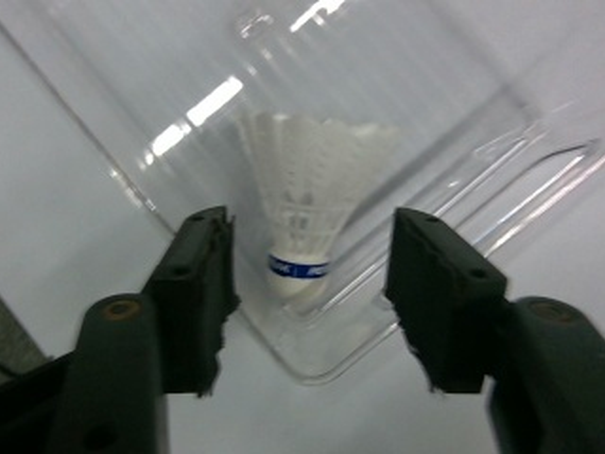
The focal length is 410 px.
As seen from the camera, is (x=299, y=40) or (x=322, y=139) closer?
(x=322, y=139)

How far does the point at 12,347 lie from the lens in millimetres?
817

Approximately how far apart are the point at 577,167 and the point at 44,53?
0.26m

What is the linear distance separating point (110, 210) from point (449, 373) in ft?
0.55

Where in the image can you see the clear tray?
(477,142)

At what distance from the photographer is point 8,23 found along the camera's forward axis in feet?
0.62

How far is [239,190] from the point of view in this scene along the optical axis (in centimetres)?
19.4

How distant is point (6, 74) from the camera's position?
0.618ft

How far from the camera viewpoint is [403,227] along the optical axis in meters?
0.10

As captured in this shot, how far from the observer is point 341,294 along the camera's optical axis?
0.644 feet

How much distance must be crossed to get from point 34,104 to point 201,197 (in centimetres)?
9.3

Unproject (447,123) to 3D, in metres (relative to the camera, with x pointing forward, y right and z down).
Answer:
(0.198, 0.068, -0.049)

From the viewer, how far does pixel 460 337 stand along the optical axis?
0.08 metres

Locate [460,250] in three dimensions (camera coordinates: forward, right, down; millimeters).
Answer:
(85, 32, 5)

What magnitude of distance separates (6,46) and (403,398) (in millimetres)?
256

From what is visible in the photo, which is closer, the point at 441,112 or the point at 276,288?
the point at 276,288

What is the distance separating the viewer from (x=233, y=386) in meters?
0.19

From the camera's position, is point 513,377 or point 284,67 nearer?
point 513,377
